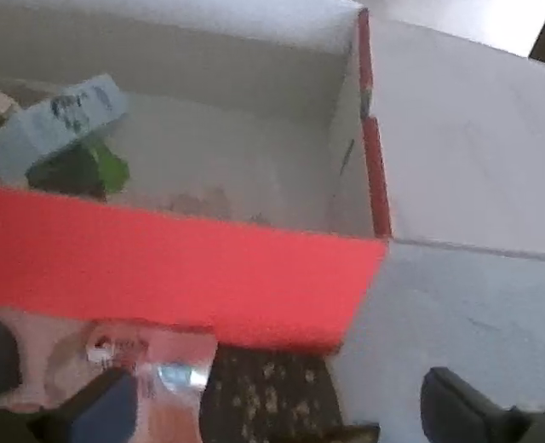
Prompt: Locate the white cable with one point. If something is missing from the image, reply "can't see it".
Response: can't see it

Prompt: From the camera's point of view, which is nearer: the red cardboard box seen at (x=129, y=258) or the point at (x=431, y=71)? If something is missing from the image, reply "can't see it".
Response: the red cardboard box seen at (x=129, y=258)

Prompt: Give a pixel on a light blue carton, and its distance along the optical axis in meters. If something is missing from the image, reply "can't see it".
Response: (x=60, y=126), 0.34 m

